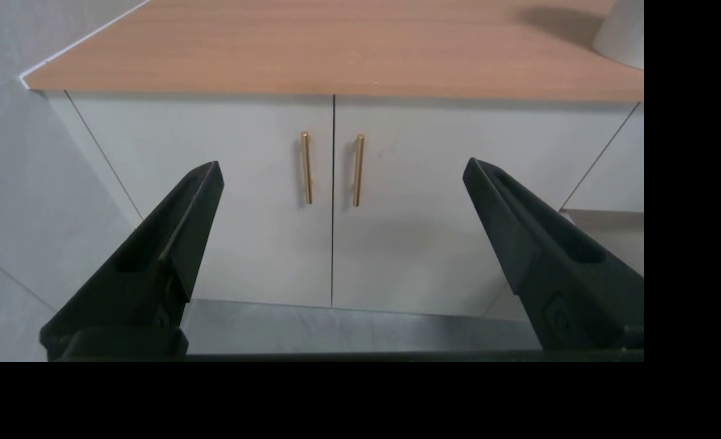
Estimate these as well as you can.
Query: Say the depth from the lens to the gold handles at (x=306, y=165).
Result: 44.8 centimetres.
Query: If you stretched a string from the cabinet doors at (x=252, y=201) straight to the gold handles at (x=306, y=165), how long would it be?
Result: 12.5 centimetres.
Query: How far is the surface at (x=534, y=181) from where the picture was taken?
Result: 45.2 centimetres.
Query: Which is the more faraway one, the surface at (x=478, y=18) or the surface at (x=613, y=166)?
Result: The surface at (x=478, y=18).
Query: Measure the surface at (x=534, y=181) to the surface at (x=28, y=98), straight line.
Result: 66.1 centimetres.
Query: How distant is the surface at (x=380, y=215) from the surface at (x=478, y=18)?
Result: 41.8 centimetres.
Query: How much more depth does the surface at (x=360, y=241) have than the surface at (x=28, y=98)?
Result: 16.6 centimetres.
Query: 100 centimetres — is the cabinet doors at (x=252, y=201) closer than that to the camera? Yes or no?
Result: Yes.
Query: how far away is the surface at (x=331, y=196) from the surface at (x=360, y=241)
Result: 11.8 centimetres.
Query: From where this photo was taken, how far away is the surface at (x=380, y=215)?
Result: 51.7 centimetres.
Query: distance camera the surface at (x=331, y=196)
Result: 49.7 centimetres.
